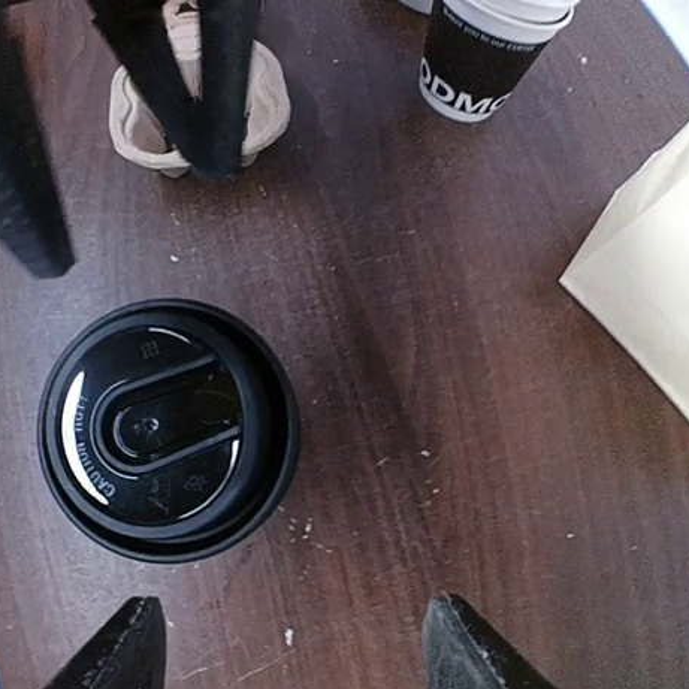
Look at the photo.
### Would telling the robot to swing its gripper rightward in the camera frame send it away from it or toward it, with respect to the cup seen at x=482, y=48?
toward it

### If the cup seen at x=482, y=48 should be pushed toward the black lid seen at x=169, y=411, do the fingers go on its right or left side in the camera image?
right

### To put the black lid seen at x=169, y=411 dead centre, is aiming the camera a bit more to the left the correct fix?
yes

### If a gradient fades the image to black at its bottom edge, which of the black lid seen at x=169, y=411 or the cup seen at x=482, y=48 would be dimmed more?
the black lid

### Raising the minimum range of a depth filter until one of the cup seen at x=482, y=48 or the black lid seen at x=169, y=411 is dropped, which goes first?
the black lid

